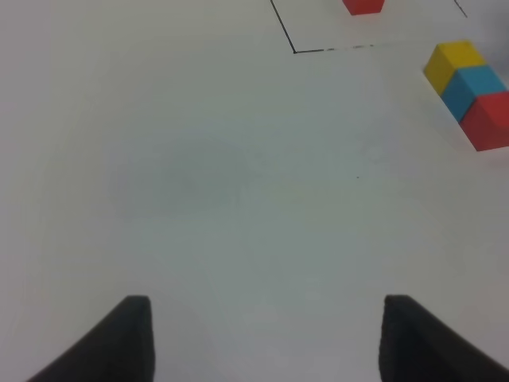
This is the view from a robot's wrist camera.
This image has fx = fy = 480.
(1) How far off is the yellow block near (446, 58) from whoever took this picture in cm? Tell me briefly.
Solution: Approximately 48.3 centimeters.
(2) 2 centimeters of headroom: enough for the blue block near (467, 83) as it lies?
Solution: No.
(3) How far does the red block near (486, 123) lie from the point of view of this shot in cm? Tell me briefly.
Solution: Somewhere near 44.7 centimeters.
